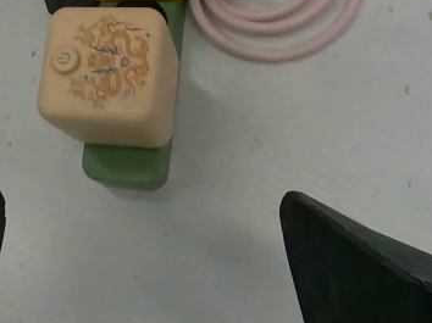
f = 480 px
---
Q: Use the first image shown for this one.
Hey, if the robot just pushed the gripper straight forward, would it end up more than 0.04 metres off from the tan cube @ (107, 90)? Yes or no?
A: no
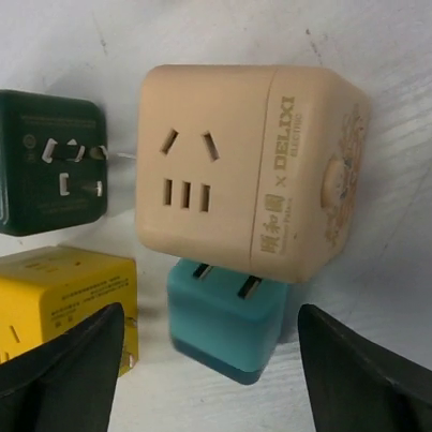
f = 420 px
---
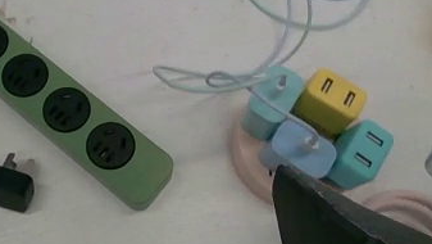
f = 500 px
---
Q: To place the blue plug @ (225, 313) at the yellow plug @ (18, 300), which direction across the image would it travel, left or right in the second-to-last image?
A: left
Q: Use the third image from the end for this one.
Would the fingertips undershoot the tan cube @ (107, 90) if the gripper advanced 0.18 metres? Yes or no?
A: no
